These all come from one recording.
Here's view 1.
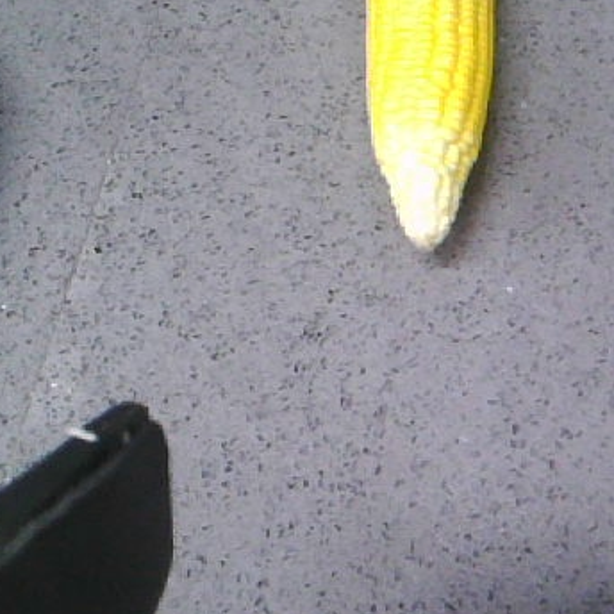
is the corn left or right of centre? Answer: right
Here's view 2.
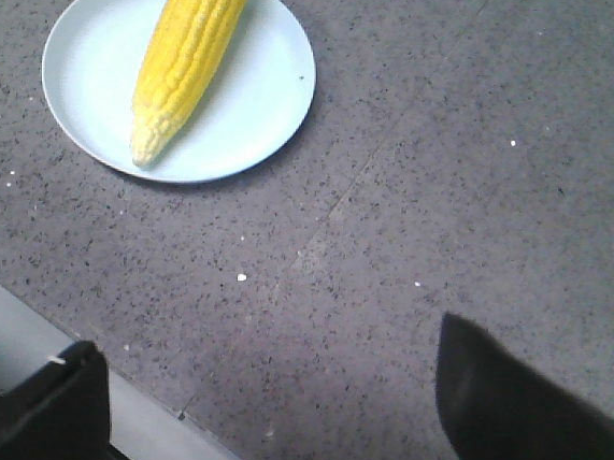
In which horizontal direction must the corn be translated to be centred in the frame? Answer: right
